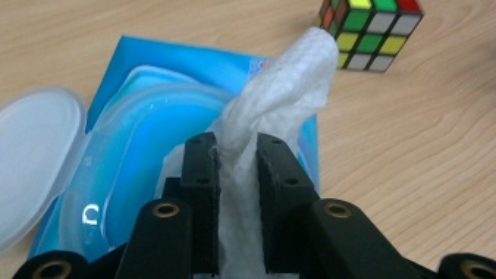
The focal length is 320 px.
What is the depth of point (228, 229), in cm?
9.4
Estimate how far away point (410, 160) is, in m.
0.224
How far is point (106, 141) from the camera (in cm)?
13.1
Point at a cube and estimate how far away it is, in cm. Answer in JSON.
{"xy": [372, 13], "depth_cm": 22.7}
